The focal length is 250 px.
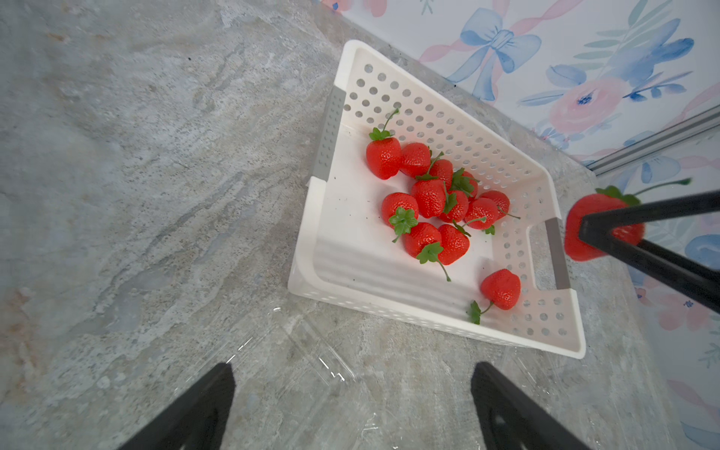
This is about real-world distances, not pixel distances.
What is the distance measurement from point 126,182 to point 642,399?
756 mm

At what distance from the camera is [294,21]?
0.31 metres

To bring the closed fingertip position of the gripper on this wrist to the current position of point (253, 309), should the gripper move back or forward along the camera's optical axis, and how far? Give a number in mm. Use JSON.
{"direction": "forward", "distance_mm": 101}

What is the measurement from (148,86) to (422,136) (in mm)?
269

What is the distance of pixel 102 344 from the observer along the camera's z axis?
0.500 feet

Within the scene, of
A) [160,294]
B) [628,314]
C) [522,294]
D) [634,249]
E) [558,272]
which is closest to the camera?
[634,249]

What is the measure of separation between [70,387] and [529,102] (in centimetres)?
73.1

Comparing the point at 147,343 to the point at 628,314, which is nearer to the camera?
the point at 147,343

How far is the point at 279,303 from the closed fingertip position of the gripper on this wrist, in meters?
0.13

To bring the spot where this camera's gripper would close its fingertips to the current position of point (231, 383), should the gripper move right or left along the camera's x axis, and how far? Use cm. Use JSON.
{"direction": "left", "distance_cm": 4.5}

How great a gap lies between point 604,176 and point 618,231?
726 millimetres

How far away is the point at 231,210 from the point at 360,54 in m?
0.17

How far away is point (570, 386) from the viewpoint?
344 mm

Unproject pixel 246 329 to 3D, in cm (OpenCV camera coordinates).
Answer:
(-8.1, 7.1, 19.0)

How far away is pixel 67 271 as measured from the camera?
0.15 m

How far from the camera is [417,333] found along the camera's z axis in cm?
25.7

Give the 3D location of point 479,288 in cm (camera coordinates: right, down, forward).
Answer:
(15.9, 7.1, 31.9)

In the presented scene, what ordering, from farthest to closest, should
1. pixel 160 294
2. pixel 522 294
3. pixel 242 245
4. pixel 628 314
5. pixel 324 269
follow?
pixel 628 314, pixel 522 294, pixel 324 269, pixel 242 245, pixel 160 294

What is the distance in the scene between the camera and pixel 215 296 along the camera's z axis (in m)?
0.19

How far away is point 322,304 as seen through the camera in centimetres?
22.1

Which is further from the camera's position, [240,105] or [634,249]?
[240,105]

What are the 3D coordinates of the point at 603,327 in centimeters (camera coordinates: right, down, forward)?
(43.3, 15.9, 43.5)

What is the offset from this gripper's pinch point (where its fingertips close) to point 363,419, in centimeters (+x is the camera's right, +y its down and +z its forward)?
(0.8, 9.7, 11.3)

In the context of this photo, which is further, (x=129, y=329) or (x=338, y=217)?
(x=338, y=217)

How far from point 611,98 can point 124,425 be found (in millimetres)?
838

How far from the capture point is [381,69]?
239 mm

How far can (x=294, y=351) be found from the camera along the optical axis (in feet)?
0.66
